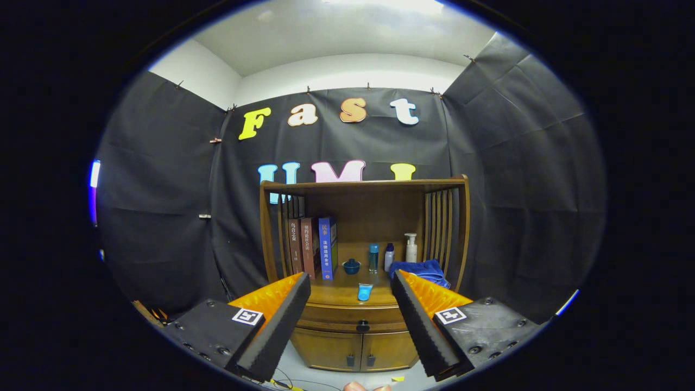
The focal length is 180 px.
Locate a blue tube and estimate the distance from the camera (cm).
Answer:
[365, 291], 47.3 cm

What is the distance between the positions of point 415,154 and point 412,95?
2.236 feet

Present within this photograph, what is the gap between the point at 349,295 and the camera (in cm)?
48.8

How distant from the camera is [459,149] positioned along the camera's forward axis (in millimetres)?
1020

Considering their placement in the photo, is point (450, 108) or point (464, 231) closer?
point (464, 231)

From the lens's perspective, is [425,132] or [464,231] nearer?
[464,231]

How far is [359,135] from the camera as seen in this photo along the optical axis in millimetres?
1139

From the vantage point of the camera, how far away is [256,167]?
1.149 m

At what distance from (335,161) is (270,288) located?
42.81 inches

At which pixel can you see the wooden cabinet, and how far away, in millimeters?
[347, 317], 400 millimeters

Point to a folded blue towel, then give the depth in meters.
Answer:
(420, 270), 0.501 meters

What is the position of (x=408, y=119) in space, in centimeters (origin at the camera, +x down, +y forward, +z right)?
(-71.0, 113.5, 42.6)

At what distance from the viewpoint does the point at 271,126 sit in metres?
1.185

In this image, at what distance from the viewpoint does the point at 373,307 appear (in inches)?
15.89

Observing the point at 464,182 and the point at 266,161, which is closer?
the point at 464,182

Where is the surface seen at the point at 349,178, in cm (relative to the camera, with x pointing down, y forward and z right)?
(-17.3, 109.4, -1.1)

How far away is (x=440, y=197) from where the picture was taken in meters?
0.578

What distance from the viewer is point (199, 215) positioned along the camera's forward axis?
952 millimetres

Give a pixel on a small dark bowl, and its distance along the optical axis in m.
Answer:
[351, 266], 0.645 m

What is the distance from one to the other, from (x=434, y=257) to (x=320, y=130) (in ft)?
3.720

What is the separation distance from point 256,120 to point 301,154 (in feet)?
2.093
